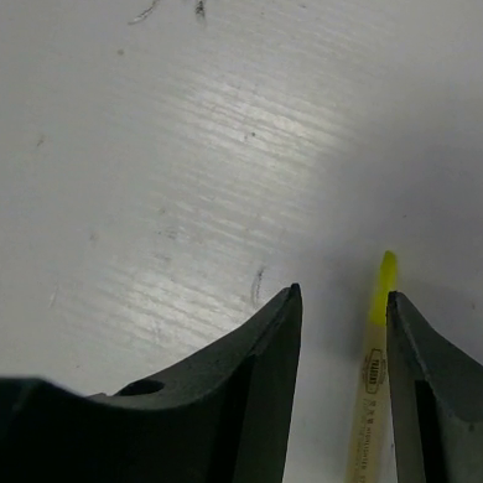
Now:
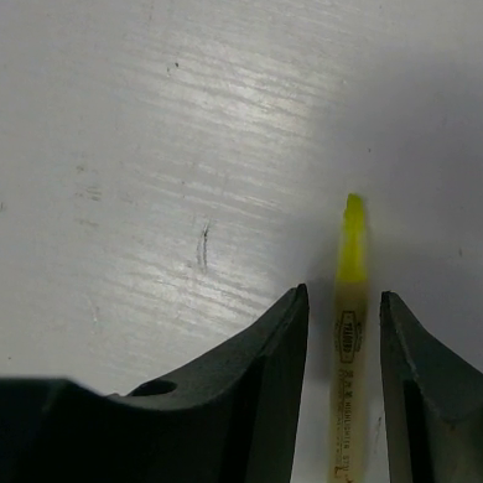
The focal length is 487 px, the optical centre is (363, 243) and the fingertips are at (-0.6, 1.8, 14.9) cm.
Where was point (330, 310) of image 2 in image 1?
[361, 348]
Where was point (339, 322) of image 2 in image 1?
[368, 358]
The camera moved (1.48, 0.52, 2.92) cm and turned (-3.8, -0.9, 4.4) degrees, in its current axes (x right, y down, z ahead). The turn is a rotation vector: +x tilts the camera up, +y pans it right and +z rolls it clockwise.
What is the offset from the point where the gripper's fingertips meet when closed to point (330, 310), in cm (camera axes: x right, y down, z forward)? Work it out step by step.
In image 1: (361, 348)
Lens distortion: small
Without the rotation = (361, 348) rotated by (3.8, 0.9, -4.4) degrees = (375, 314)
Parallax in x = 375 − 330 = 45 px
Pixels from centre = 375 − 363 = 12 px
Depth = (focal length × move right − pixels from centre × move ahead) ÷ parallax = (487 × 1.48 − 12 × 2.92) ÷ 45 = (720.76 − 35.04) ÷ 45 = 685.72 ÷ 45 = 15.2 cm
Right of the camera = (x − centre x) × depth ÷ focal length = (330 − 363) × 15.2 ÷ 487 = -1.0 cm
Down from the camera = (y − centre y) × depth ÷ focal length = (310 − 243) × 15.2 ÷ 487 = 2.1 cm
From the fingertips = (right, down, depth) − fingertips = (-1.0, 2.1, 15.2) − (-0.6, 1.8, 14.9) = (-0.4, 0.3, 0.3) cm
If I closed now, would that point be between the fingertips? yes
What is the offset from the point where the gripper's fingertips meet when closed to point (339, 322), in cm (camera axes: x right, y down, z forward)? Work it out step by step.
In image 1: (368, 358)
Lens distortion: small
Without the rotation = (368, 358) rotated by (3.8, 0.9, -4.4) degrees = (383, 323)
Parallax in x = 383 − 339 = 44 px
Pixels from centre = 383 − 363 = 20 px
Depth = (focal length × move right − pixels from centre × move ahead) ÷ parallax = (487 × 1.48 − 20 × 2.92) ÷ 44 = (720.76 − 58.4) ÷ 44 = 662.36 ÷ 44 = 15.1 cm
Right of the camera = (x − centre x) × depth ÷ focal length = (339 − 363) × 15.1 ÷ 487 = -0.7 cm
Down from the camera = (y − centre y) × depth ÷ focal length = (322 − 243) × 15.1 ÷ 487 = 2.4 cm
From the fingertips = (right, down, depth) − fingertips = (-0.7, 2.4, 15.1) − (-0.6, 1.8, 14.9) = (-0.1, 0.6, 0.2) cm
If I closed now, would that point be between the fingertips? yes
